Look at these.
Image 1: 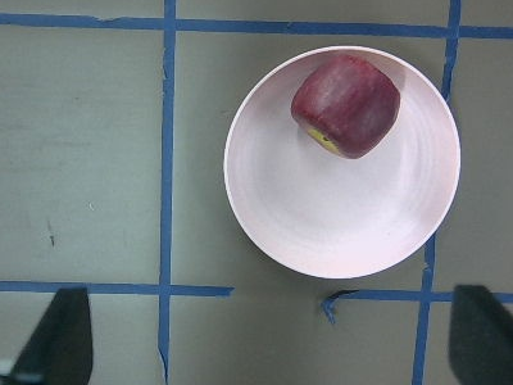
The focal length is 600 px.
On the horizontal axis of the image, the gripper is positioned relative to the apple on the left.
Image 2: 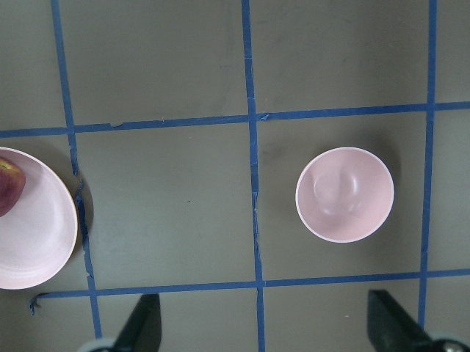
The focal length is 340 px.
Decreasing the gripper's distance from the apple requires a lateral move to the left.
